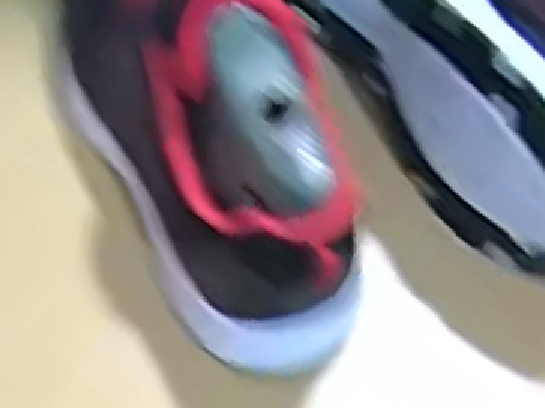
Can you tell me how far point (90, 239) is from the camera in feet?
1.487

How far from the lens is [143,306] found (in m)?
0.438

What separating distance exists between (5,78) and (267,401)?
179mm

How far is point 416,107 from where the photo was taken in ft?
1.463

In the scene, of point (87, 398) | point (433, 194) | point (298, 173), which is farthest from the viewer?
point (433, 194)

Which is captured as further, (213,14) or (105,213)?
(105,213)

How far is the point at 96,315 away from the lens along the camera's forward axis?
1.432 ft

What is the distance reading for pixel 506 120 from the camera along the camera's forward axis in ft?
1.346

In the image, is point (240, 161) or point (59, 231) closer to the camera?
point (240, 161)

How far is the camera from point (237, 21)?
0.388 meters

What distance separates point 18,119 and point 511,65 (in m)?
0.201

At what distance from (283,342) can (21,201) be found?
0.120 metres

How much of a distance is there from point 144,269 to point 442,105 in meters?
0.126

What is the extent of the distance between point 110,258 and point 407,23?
0.142m

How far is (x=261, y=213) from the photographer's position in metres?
0.378

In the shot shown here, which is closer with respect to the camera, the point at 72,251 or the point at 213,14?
the point at 213,14

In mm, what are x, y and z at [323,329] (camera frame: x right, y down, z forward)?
(18, 45, 423)

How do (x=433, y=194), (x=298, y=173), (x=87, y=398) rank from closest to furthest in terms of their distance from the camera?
(x=298, y=173) → (x=87, y=398) → (x=433, y=194)

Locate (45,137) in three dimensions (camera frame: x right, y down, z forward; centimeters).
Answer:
(-9.2, -2.7, 47.6)

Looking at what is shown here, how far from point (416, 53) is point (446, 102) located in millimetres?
22

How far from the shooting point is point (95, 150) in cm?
47.3

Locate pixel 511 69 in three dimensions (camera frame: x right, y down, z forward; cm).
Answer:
(7.8, -4.4, 39.5)

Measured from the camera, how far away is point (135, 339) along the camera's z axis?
0.433 meters
